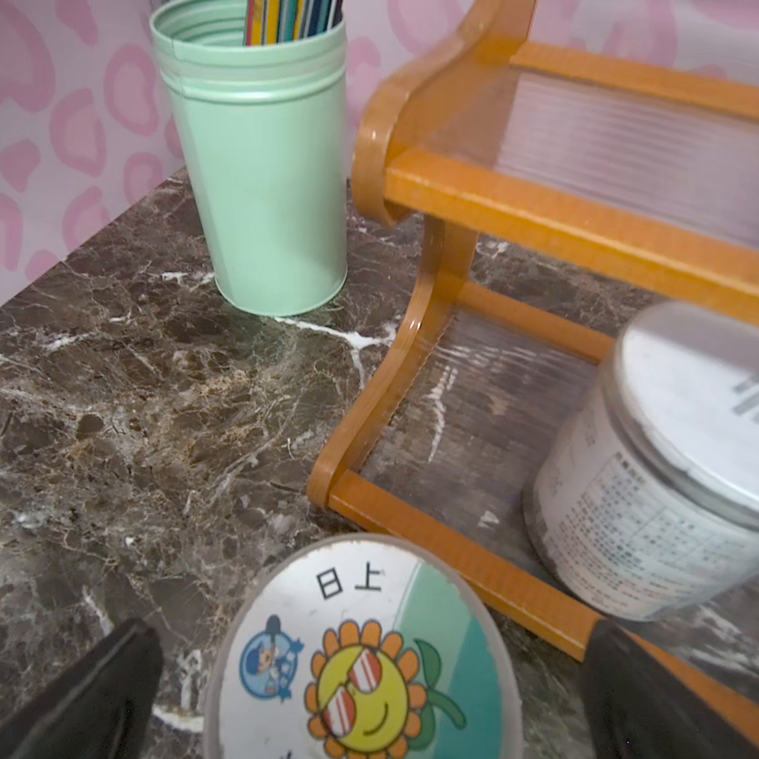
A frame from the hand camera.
Which gripper-frame move puts the fingers right at the sunflower-lid jar located at (358, 688)? In cm, please. Just the number. Positive means right and down and forward. -0.2, +3.0, +0.8
